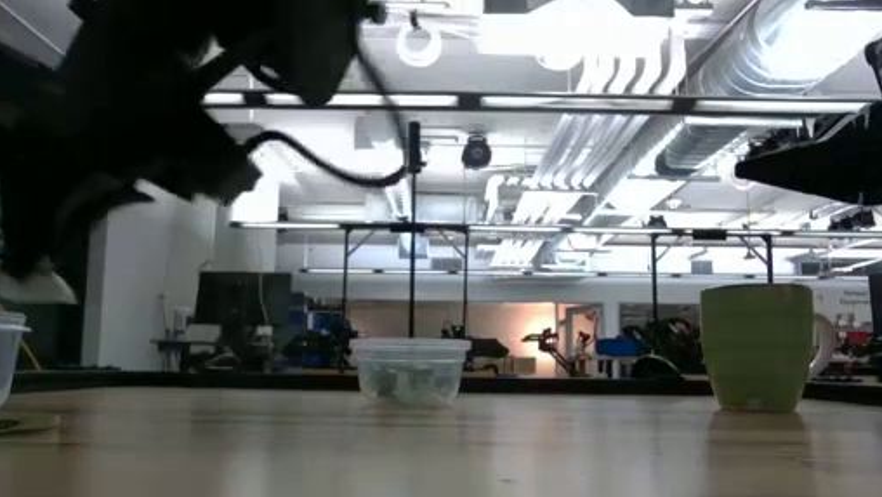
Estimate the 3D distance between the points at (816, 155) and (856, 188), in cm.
3.6
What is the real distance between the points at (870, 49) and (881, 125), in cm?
5.3
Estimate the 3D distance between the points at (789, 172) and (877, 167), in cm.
5.2
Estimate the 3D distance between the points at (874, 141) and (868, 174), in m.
0.021
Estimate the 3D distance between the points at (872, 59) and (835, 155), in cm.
7.5
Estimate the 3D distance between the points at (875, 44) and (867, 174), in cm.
9.1
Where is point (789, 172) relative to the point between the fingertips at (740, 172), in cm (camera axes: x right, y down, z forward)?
2.4, 0.5, -2.1
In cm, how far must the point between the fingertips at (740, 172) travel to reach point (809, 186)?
4.7
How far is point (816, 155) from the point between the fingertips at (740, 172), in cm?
4.9
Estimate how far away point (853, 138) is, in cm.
37.7
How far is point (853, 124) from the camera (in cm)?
37.5
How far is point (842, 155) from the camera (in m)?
0.394
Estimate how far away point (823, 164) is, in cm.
40.0
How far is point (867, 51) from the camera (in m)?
0.401
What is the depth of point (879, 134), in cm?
38.7
